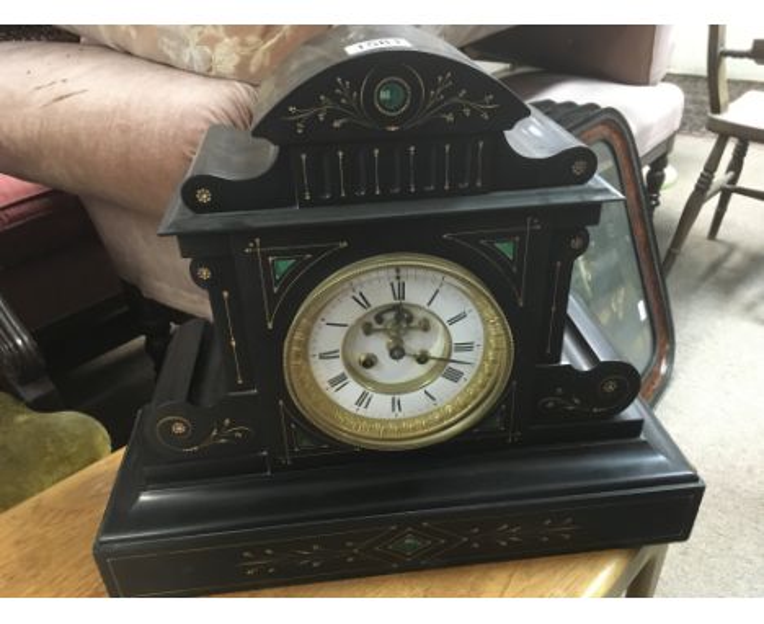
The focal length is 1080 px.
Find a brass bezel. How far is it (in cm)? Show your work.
Position in the image: (410, 425)
Edge pixels: (284, 379), (513, 353)
Span in the image = sqrt((513 - 284)^2 + (379 - 353)^2) = 230 px
Physical span: about 16.5 cm
Distance from the camera = focal length * physical span / span in the image = 1080 * 16.5 / 230 = 77.5 cm
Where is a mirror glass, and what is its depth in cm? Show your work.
Position in the image: (616, 275)
Edge pixels: (596, 142), (640, 371)
Span in the image = sqrt((640 - 596)^2 + (371 - 142)^2) = 233 px
Physical span: about 29.1 cm
Distance from the camera = focal length * physical span / span in the image = 1080 * 29.1 / 233 = 134.9 cm
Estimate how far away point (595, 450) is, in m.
0.817
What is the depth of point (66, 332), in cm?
144.8
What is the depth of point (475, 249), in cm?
72.7
